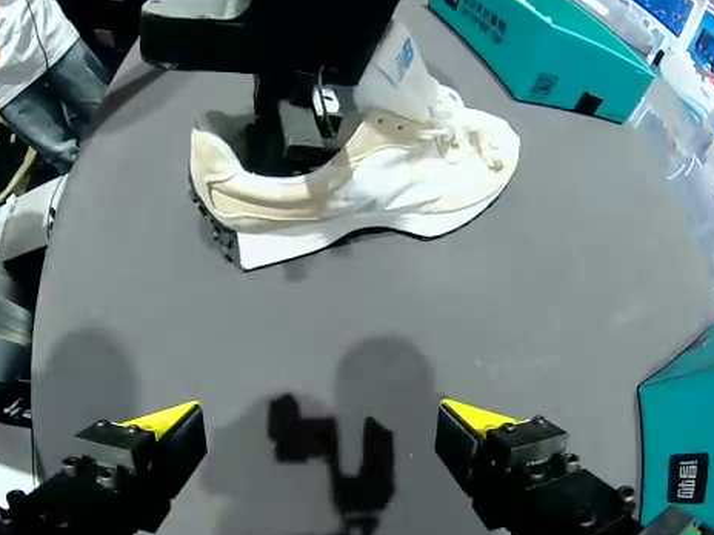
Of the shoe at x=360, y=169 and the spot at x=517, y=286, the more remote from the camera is the spot at x=517, y=286.
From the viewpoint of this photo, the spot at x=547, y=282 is 10.6 inches away.
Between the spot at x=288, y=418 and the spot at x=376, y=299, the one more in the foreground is the spot at x=288, y=418.
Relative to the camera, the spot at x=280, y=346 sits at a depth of 9.0 inches.
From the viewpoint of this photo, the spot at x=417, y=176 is 8.8 inches away.
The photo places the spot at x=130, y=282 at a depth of 9.4 inches.
